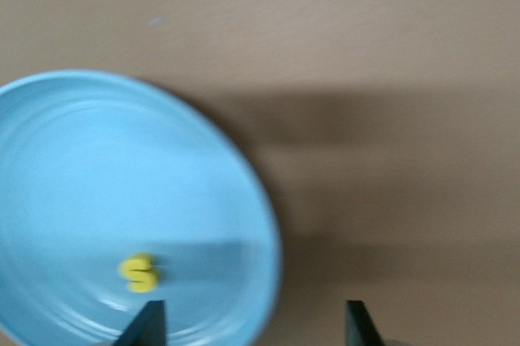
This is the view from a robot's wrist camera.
From the jaws, how far left or right is the blue plate located at (64, 182), in centimetres? -> 11.5 cm to the left.
In the direction the gripper is pointing, how far off is the blue plate located at (64, 182), in centimetres? -> 4.8 cm.
Measure how far the blue plate located at (64, 182) sits above or below the gripper's centerline in the wrist view. In centimetres, please. -> 5.5 cm up.
